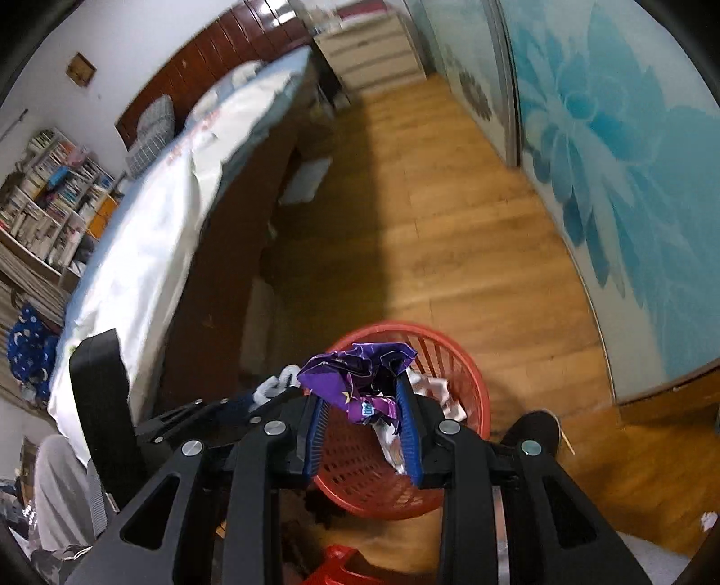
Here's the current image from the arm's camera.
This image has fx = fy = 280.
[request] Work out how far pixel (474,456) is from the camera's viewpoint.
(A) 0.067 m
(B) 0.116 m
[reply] (A)
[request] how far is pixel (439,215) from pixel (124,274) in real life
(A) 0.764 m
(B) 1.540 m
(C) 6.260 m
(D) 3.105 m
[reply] (A)
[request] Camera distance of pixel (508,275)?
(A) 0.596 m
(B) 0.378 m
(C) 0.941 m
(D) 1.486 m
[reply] (A)
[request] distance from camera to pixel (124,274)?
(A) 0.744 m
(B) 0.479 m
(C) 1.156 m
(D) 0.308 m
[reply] (D)
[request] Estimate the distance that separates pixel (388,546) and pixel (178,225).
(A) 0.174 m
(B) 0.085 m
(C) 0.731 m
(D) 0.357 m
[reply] (C)
